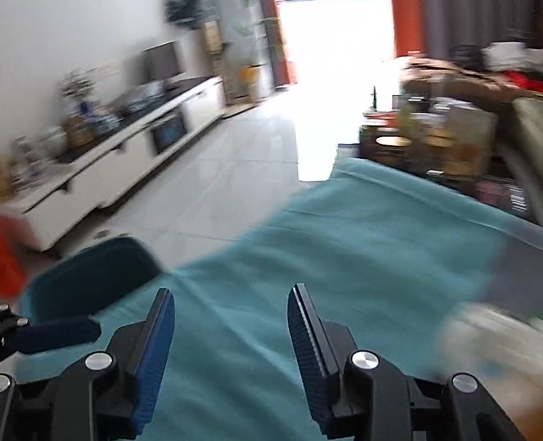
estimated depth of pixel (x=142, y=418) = 6.6 cm
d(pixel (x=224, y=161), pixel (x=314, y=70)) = 215.2 cm
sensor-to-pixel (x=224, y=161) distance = 231.3 cm
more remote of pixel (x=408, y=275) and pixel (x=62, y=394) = Pixel (x=408, y=275)
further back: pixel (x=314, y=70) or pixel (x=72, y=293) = Pixel (x=314, y=70)
